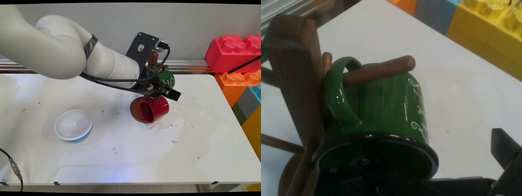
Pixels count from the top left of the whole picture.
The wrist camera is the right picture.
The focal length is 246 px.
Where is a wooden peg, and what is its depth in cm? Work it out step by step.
Pixel: (379, 71)
Edge pixels: (343, 79), (414, 60)
Span in pixels = sqrt((414 - 343)^2 + (79 - 60)^2) = 73 px
Real span: about 4.5 cm
Distance from the camera = focal length * real span / span in pixels = 246 * 4.5 / 73 = 15.2 cm
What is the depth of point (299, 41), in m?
0.118
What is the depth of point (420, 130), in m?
0.167
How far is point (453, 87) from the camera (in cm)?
52.4
